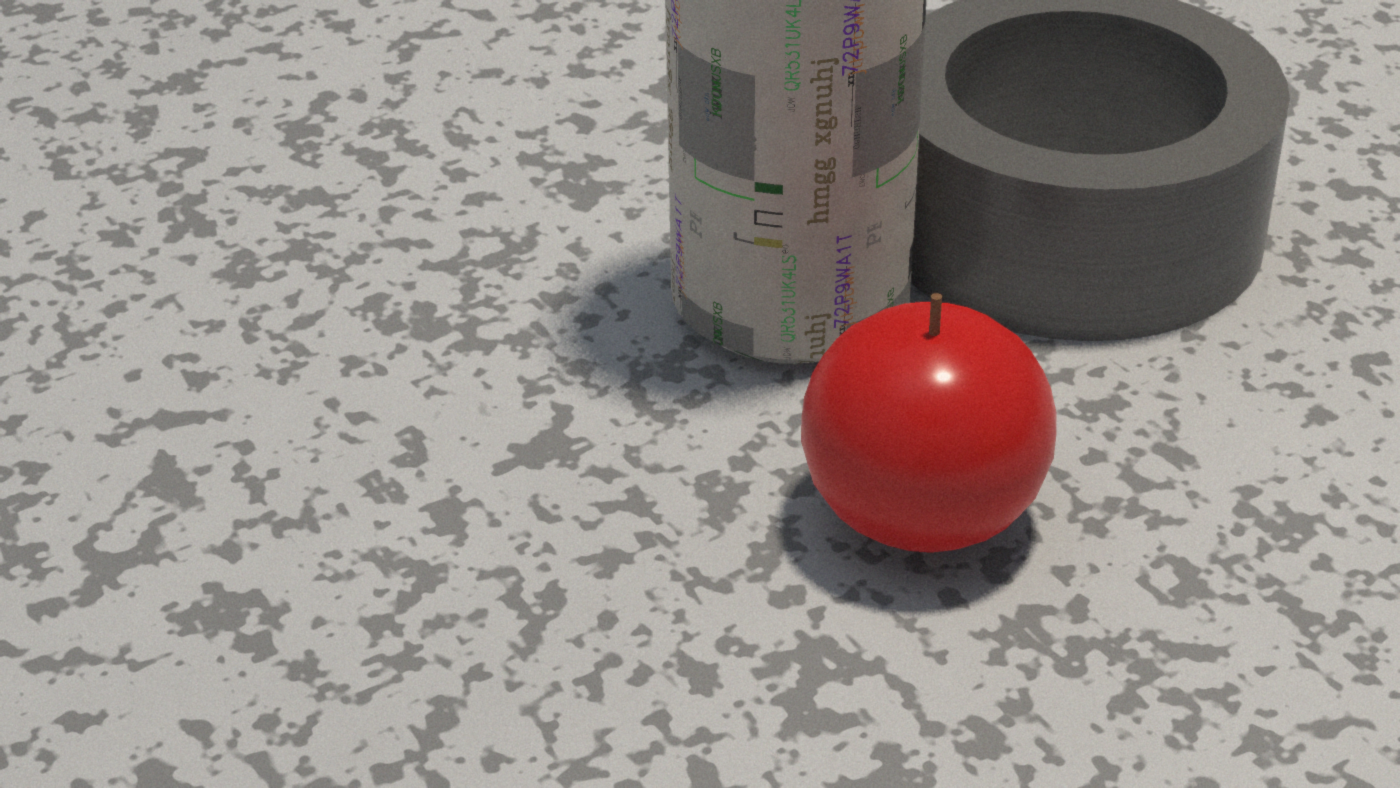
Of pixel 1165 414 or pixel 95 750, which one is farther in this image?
pixel 1165 414

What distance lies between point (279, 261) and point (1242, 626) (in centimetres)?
28.4

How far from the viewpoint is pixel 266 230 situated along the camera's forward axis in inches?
26.29

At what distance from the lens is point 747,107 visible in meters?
0.564

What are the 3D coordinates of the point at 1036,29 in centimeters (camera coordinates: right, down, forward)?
(9.6, -10.4, 66.8)

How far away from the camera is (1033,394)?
0.533 m

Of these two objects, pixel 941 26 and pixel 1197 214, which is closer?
pixel 1197 214

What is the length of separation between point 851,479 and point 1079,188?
4.45 inches

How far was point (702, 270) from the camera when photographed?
0.603 meters

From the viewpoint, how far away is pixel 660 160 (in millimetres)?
695

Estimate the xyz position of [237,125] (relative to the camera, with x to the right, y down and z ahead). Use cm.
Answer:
(-14.1, -8.2, 71.3)

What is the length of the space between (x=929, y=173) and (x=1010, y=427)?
113mm

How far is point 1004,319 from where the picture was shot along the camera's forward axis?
2.051 feet

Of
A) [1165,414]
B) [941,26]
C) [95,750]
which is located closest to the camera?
[95,750]

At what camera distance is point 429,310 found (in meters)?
0.636

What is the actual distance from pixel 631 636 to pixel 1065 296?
0.159m

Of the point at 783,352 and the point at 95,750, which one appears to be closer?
the point at 95,750

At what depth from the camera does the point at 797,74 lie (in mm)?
555

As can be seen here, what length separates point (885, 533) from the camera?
0.538 meters

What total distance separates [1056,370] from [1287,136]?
0.462 feet

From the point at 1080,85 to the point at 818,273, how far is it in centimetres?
13.3

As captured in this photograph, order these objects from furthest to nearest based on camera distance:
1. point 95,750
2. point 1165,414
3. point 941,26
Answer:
point 941,26 → point 1165,414 → point 95,750

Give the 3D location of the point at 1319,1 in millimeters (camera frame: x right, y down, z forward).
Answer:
(203, -128, 767)
